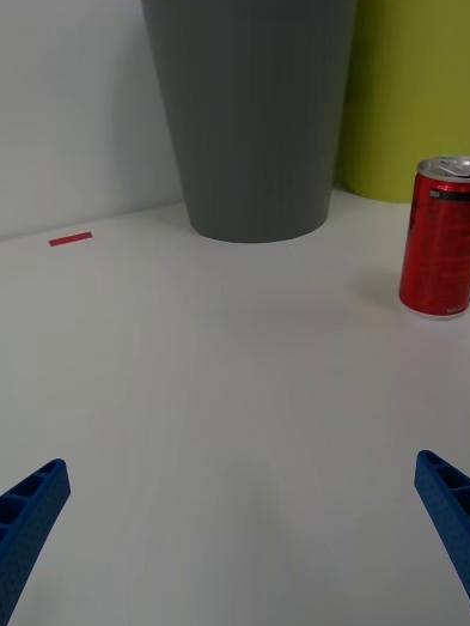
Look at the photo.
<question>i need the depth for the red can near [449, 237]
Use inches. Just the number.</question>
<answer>12.0</answer>
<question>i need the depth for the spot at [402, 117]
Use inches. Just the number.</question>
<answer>19.4</answer>
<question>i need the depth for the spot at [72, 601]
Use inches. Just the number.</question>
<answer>7.3</answer>
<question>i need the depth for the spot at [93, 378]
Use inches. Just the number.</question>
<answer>12.2</answer>
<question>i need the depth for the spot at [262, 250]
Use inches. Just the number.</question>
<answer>18.1</answer>
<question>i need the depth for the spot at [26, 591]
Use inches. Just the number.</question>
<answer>7.5</answer>
